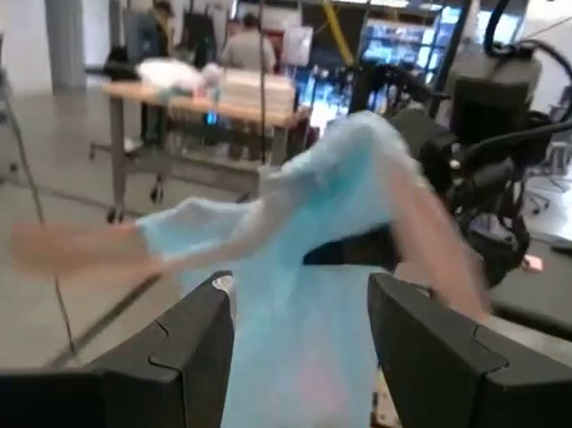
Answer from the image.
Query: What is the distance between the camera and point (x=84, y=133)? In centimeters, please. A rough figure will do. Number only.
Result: 495
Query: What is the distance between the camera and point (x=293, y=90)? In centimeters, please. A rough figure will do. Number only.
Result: 232
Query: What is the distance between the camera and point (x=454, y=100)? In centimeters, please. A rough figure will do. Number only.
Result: 33
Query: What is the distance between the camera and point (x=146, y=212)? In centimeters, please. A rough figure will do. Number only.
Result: 318
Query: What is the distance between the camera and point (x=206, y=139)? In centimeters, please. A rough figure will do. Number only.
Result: 329
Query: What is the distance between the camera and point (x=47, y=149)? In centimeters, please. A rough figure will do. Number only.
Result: 426
